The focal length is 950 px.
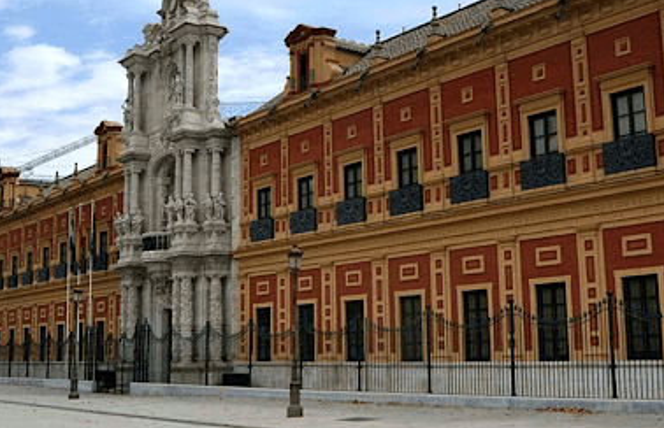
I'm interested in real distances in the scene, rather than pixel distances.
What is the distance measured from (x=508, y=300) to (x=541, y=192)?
262 centimetres

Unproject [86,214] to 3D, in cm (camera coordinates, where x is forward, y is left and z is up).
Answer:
(4265, 1092, -3)

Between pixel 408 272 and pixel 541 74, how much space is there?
626cm

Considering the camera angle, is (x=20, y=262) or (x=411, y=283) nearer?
(x=411, y=283)

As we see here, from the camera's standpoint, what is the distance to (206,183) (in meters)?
31.6

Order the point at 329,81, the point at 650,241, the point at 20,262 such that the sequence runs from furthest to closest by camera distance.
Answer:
1. the point at 20,262
2. the point at 329,81
3. the point at 650,241

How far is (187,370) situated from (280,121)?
329 inches

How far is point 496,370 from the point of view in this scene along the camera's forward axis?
21.0 meters

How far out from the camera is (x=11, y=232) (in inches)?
2011

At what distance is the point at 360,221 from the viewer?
84.3 feet

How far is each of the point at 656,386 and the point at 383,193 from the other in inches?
372

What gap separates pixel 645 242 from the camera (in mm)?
18762

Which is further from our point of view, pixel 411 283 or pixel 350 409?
pixel 411 283

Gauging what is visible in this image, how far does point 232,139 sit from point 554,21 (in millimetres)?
13751

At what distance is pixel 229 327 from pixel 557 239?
13.5m

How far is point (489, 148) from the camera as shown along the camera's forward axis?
2211cm

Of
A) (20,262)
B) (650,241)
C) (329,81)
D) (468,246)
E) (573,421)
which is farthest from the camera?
(20,262)

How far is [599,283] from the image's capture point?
64.1ft

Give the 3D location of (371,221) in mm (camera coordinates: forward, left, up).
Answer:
(25369, -1057, -208)

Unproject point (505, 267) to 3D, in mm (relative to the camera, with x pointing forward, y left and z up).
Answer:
(21615, -3940, -1217)

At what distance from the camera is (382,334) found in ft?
81.0

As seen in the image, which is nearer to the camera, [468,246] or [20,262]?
[468,246]

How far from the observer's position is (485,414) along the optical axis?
57.0 ft
